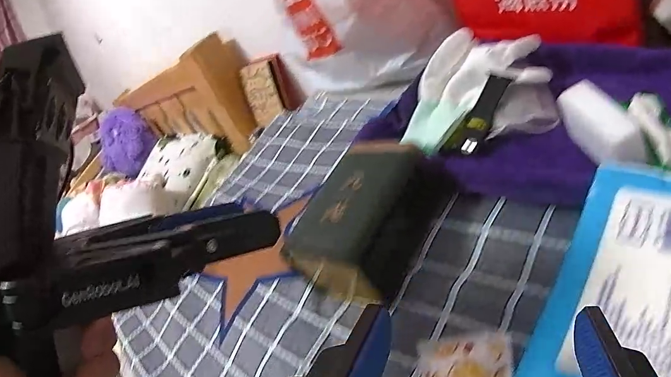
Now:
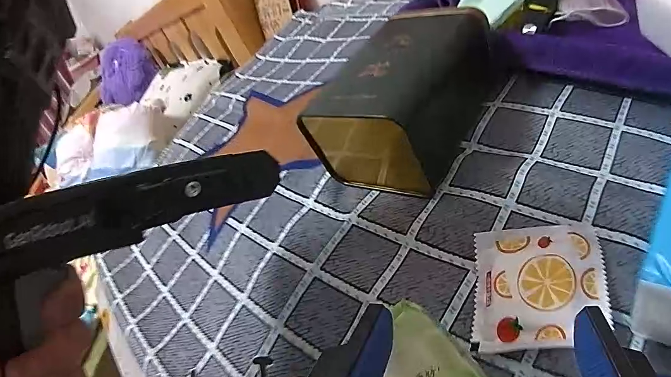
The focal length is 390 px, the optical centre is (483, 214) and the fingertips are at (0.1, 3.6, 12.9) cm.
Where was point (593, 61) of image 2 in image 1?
[517, 181]
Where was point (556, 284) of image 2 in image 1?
out of view
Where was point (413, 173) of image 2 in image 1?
[374, 291]
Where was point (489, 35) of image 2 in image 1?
[426, 167]
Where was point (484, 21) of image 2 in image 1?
[421, 155]
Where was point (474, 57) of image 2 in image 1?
[416, 187]
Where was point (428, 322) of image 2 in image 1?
out of view
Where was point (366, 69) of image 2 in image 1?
[327, 211]
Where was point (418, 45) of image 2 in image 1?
[369, 184]
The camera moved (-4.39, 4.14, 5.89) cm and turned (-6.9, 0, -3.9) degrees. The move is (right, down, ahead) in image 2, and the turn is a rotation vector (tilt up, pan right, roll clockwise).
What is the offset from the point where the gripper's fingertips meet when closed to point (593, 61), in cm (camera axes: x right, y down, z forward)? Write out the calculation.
In image 1: (517, 181)
Lens distortion: too large to triangulate
Depth by eye ≈ 23.1 cm
Right of the camera ≈ 7.1 cm
Down from the camera ≈ -9.8 cm
Offset = (right, down, depth) − fingertips = (7.1, -9.8, 23.1) − (0.1, 3.6, 12.9) = (7.0, -13.4, 10.2) cm
Would the fingertips close on that exact spot? no
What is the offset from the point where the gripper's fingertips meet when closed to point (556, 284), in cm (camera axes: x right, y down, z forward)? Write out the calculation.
In image 1: out of view, so can't triangulate
Depth by eye ≈ 17.2 cm
Right of the camera = (x − centre x) × depth ÷ focal length = (556 − 483) × 17.2 ÷ 390 = 3.2 cm
Down from the camera = (y − centre y) × depth ÷ focal length = (284 − 214) × 17.2 ÷ 390 = 3.1 cm
Offset = (right, down, depth) − fingertips = (3.2, 3.1, 17.2) − (0.1, 3.6, 12.9) = (3.1, -0.5, 4.3) cm
Would the fingertips close on that exact spot? no
